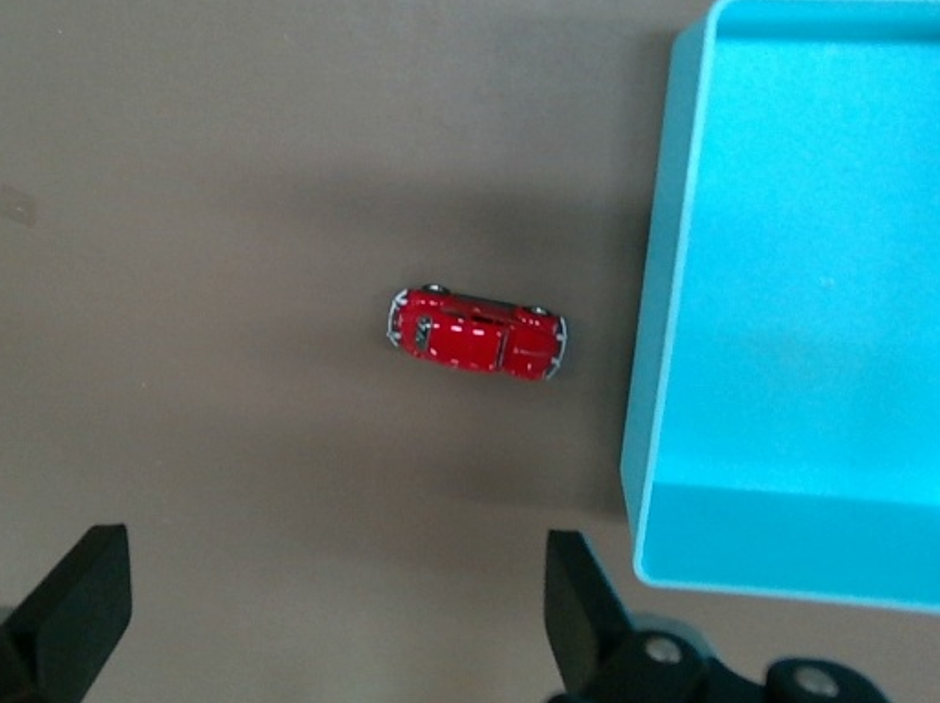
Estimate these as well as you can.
Would a 0.06 m slot accommodate the toy seen at (x=475, y=335) widthwise?
yes
What size is the toy seen at (x=475, y=335) along its longest edge? Round it. Use a full sentence.
The maximum extent of the toy seen at (x=475, y=335) is roughly 0.11 m.
